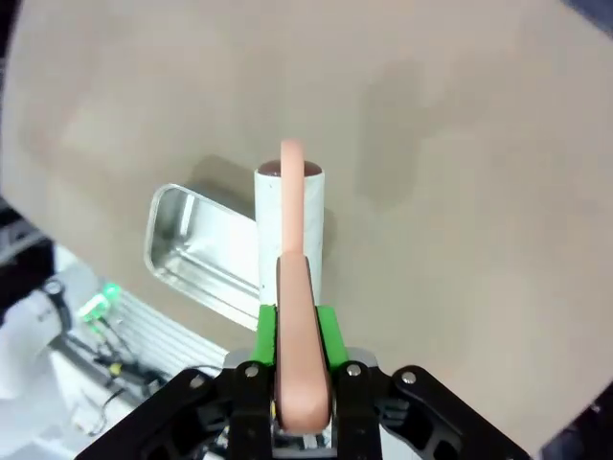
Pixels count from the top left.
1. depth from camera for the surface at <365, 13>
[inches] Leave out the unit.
11.4
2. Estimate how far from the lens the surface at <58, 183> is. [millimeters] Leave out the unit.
468
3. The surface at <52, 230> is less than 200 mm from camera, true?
No.
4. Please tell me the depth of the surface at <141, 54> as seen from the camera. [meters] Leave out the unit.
0.358
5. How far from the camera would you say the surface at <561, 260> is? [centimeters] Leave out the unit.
32.2
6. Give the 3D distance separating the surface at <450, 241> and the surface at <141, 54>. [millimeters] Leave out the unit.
432
